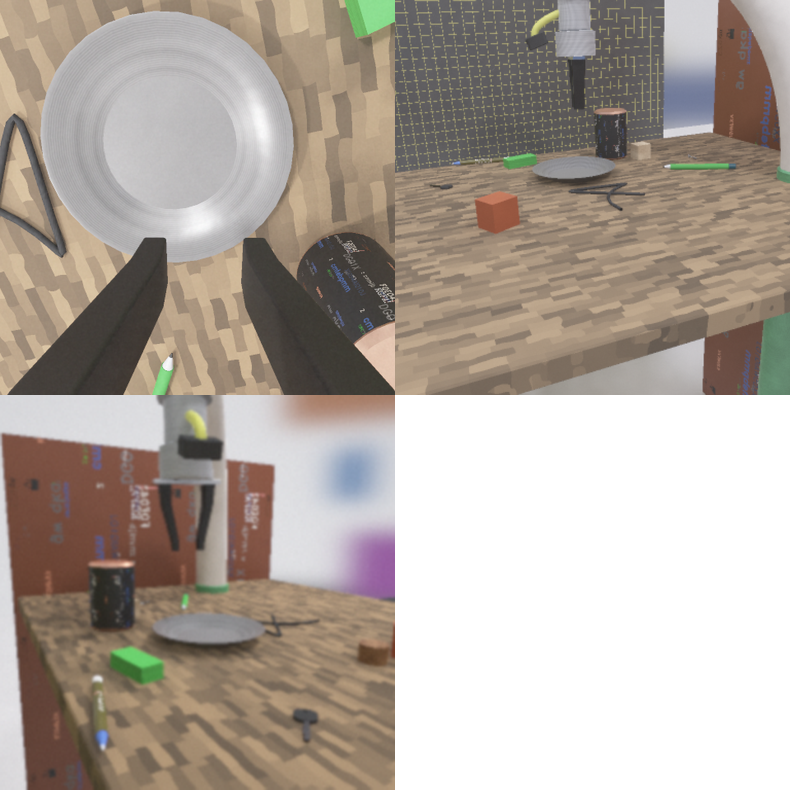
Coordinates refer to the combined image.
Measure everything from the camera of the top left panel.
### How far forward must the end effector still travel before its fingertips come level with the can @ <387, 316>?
Roughly 0.029m

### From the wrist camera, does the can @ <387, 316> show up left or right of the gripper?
Right

